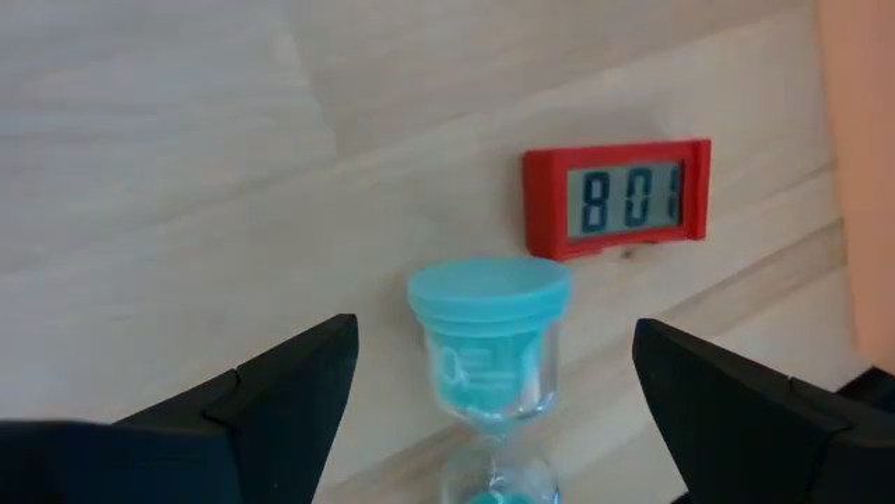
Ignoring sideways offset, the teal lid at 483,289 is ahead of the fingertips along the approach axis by 1.5 cm.
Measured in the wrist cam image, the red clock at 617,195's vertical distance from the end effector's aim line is 2.4 cm up.
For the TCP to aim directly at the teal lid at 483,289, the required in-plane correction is 0.2 cm left and 0.5 cm up.
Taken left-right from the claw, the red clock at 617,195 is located 4.3 cm right.
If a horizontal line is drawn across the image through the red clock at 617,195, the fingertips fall below it.
